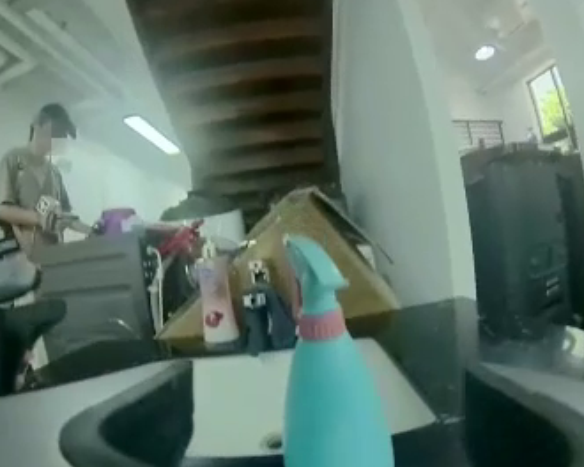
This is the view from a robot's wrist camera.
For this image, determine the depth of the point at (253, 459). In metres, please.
0.218 m.
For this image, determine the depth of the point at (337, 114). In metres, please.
2.333 m.
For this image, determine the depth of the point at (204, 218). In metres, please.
1.516 m.
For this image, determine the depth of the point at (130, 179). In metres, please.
3.125 m.
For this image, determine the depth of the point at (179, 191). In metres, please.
4.047 m.
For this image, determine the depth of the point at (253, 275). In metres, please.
0.566 m.
